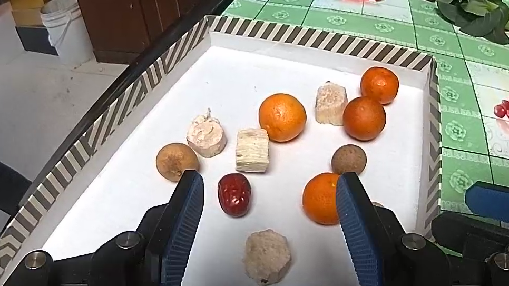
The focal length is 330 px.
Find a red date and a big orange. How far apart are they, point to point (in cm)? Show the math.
Red date: at (233, 189), depth ≈ 18.8 cm
Big orange: at (282, 116), depth ≈ 22.0 cm
Difference across the image ≈ 5.3 cm
Depth difference = 22.0 − 18.8 = 3.2 cm
Straight-line distance = √(difference across the image² + depth difference²) = √(5.3² + 3.2²) = 6.2 cm
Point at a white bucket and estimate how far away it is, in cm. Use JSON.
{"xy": [62, 20], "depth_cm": 147.2}
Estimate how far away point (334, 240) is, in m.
0.18
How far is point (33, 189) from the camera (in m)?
0.17
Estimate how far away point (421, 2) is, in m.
0.43
